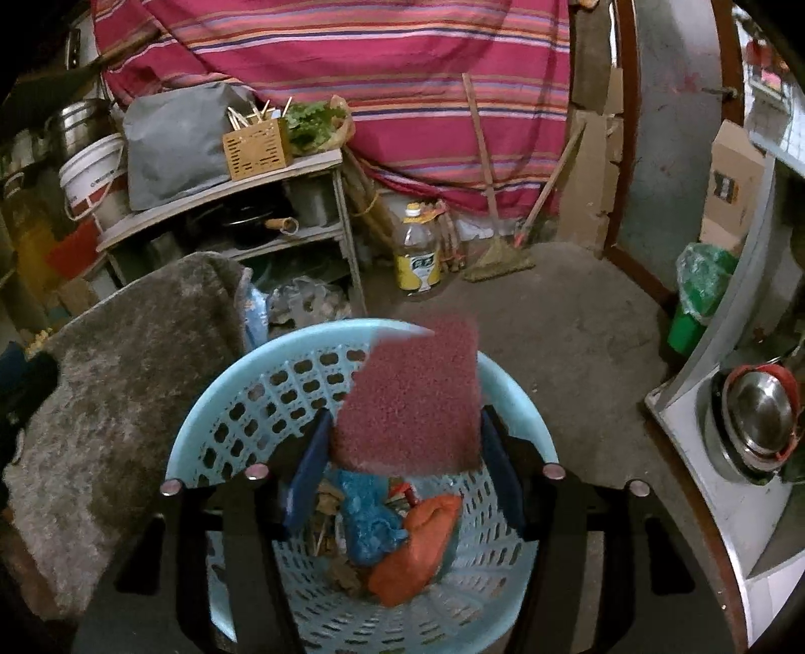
Query: Seen from the wrist camera, is moving the orange bag located at 406,571 toward the light blue basket located at 264,400 a move to the right or to the left?
Result: Left.
Query: Seen from the wrist camera, is moving the oil bottle located at 417,271 toward the light blue basket located at 264,400 a move to the right or to the left?
Result: Left.
Query: Would carrying the light blue basket located at 264,400 to the oil bottle located at 417,271 move it farther from the camera or closer to the camera?
Result: Farther.
Query: Which way in the image, up or down, should the robot move the light blue basket located at 264,400 to put it at the orange bag located at 406,571?
Result: Down.
Query: Is the oil bottle located at 417,271 supposed to come closer to the camera or go farther from the camera to get to the orange bag located at 406,571?
Result: Closer.
Query: Does the oil bottle located at 417,271 span more than 200 mm in width? True or false?
Result: False.
Query: To bring the orange bag located at 406,571 over to the oil bottle located at 417,271, does the robot need to move it down or up in the image?
Result: Up.
